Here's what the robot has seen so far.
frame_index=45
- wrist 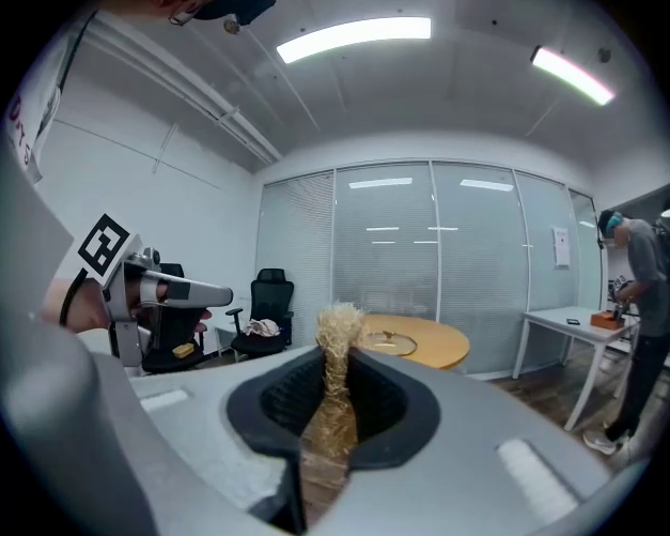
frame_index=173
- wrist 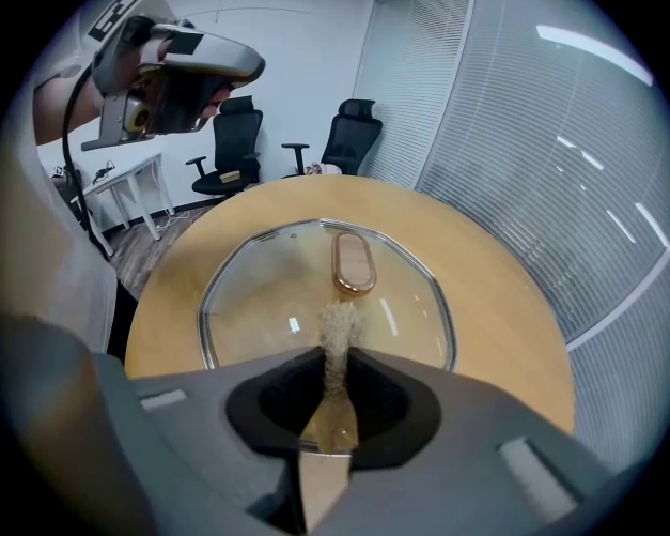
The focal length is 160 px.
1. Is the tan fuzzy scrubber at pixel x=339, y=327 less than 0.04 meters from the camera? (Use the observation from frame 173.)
Nope
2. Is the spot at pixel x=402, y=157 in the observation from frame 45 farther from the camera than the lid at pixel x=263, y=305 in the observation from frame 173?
Yep
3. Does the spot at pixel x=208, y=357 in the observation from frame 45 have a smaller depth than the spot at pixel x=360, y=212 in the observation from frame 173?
Nope
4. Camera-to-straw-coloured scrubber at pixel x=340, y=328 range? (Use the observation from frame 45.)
0.10 meters
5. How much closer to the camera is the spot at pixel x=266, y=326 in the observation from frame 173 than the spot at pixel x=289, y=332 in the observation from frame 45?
1.45 meters
